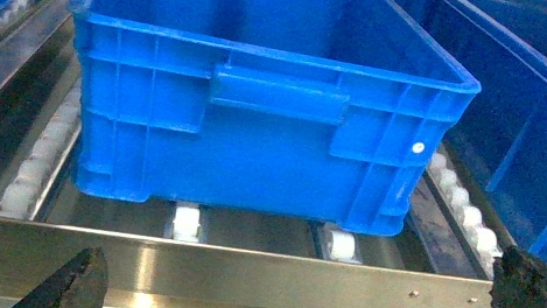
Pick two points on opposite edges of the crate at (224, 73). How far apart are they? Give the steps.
Real size ~ 30.8 cm
Edges: (78, 54), (466, 106)
Apparent size = sqrt((466 - 78)**2 + (106 - 54)**2) = 391 px
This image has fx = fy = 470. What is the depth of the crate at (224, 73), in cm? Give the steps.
Depth = focal length * real size / apparent size = 470 * 30.8 / 391 = 37.0 cm
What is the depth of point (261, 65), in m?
0.345
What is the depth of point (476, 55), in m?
0.647
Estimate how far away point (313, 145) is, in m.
0.382
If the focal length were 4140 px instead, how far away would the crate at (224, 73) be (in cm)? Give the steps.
Depth = focal length * real size / apparent size = 4140 * 30.8 / 391 = 326.1 cm
